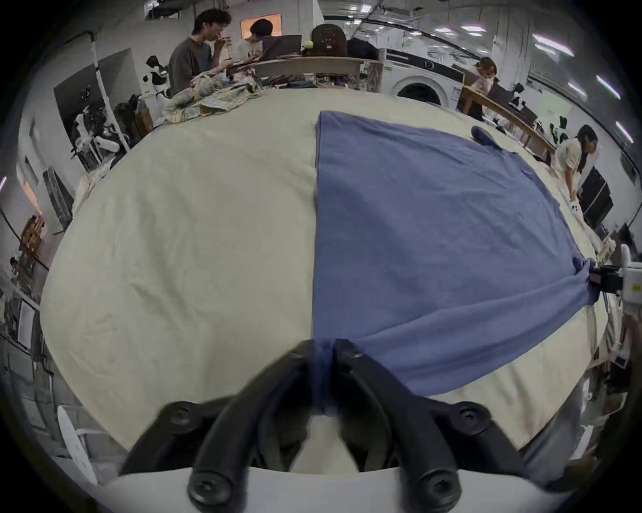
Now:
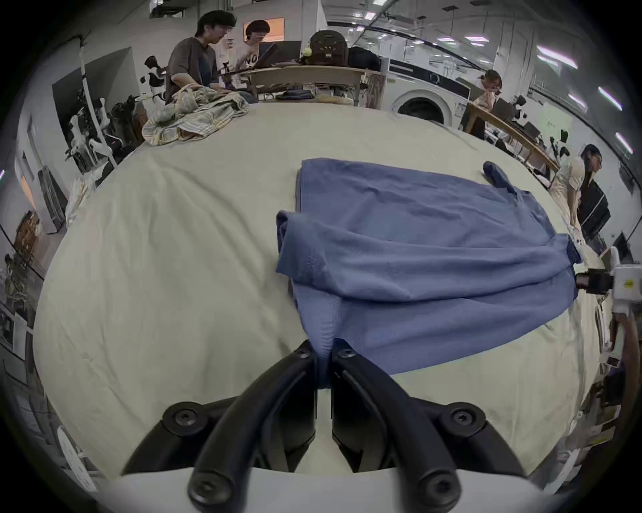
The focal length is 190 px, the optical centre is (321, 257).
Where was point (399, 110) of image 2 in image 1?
[398, 94]
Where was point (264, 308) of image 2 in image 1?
[305, 196]
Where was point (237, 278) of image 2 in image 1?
[279, 181]
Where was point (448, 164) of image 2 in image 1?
[443, 129]
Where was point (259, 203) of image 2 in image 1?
[291, 143]
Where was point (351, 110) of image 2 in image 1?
[354, 92]
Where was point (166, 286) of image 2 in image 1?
[210, 195]
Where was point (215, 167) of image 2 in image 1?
[244, 127]
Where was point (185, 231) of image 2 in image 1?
[226, 162]
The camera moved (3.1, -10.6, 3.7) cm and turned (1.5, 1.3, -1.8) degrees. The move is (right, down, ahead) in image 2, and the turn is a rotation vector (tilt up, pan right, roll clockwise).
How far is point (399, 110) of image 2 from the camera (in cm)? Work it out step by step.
Match in image 1: (398, 94)
Lens distortion: too large to triangulate
Estimated depth ≈ 85.6 cm
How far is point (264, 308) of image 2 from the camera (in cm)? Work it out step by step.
Match in image 1: (305, 196)
Lens distortion: small
Corrected for the turn = (305, 196) rotated by (-1.5, -1.3, 1.8) degrees = (303, 201)
Disparity in y = 201 - 308 = -107 px
Pixels from centre = 201 - 257 = -56 px
Depth = (focal length × move down - pixels from centre × move ahead) / disparity = (190 × (-10.6) - (-56) × 3.7) / (-107) = (-2014 - (-207.2)) / (-107) = -1806.8 / (-107) = 16.9 cm
